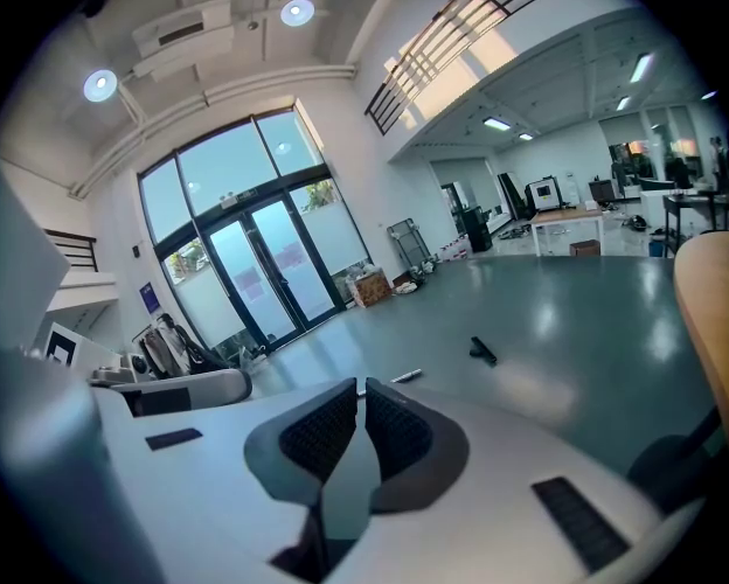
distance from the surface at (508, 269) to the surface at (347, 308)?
About 262 centimeters

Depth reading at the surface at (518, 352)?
About 89 centimeters

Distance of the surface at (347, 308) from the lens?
About 325 centimeters

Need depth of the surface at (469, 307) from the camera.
About 161 centimeters

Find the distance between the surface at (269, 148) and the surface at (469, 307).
About 397 centimeters

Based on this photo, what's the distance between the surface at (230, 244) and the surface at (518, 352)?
About 370 centimeters

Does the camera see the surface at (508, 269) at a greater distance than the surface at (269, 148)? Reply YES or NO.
NO

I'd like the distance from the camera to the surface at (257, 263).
About 261 centimeters

